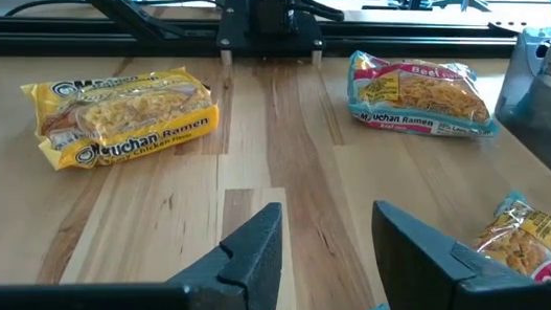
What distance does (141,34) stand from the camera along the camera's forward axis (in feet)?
1.323

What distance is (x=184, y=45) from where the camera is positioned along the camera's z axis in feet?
1.356

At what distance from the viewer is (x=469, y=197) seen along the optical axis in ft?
0.813

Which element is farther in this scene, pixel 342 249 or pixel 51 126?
pixel 51 126

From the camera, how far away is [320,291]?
193 millimetres

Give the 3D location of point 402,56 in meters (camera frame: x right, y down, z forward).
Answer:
(0.165, -0.129, 0.432)

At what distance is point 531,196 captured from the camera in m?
0.249

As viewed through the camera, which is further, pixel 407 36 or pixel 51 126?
pixel 407 36

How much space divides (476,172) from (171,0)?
53.4 centimetres

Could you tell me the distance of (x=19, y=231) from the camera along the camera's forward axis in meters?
0.225

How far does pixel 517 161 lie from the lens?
0.918 feet

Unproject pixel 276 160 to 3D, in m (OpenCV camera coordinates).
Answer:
(0.001, 0.005, 0.279)

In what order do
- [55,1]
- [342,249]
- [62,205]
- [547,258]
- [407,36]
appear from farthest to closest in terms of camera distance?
[55,1] → [407,36] → [62,205] → [342,249] → [547,258]

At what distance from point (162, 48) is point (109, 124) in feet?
0.605

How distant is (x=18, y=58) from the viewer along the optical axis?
412 millimetres

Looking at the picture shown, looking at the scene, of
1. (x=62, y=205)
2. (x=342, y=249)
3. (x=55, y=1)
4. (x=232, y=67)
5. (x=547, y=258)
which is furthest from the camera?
(x=55, y=1)

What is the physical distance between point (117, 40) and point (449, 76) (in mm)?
366

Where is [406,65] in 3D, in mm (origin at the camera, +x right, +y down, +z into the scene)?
(124, -85, 313)

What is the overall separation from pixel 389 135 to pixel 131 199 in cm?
22.1

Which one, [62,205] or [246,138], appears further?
[246,138]

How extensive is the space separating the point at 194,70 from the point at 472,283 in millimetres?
380

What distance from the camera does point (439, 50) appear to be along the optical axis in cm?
43.5

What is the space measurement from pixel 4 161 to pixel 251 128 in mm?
194
